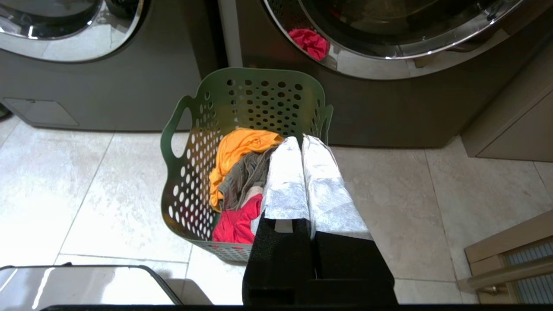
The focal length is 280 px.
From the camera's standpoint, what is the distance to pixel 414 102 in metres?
0.70

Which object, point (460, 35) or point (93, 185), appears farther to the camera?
point (93, 185)

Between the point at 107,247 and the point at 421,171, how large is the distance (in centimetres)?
91.8

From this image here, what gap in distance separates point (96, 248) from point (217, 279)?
32.9 cm

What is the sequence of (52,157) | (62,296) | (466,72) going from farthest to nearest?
(52,157)
(466,72)
(62,296)

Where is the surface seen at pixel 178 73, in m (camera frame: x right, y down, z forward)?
(-0.250, -0.202, 0.701)

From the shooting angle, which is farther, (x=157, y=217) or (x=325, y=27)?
(x=157, y=217)

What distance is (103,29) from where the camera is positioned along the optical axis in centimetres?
57.5

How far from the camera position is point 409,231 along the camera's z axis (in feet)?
2.48

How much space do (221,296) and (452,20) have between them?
0.78 meters

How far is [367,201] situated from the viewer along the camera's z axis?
0.80m

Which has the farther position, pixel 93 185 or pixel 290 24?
pixel 93 185

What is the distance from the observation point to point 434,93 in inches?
26.32

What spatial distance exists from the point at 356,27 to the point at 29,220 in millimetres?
963

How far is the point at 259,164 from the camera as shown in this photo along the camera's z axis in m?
0.71

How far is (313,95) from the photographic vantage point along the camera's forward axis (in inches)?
25.04

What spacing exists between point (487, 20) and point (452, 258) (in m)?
0.57

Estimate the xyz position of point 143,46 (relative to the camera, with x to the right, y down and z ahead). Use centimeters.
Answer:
(-30.3, -24.2, 62.8)

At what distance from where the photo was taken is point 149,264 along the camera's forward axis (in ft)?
2.27

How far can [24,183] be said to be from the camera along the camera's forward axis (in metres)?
0.81

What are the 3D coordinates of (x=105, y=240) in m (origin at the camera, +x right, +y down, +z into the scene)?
(-0.453, 0.230, 0.724)

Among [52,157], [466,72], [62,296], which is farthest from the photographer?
[52,157]

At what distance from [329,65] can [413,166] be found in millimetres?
468
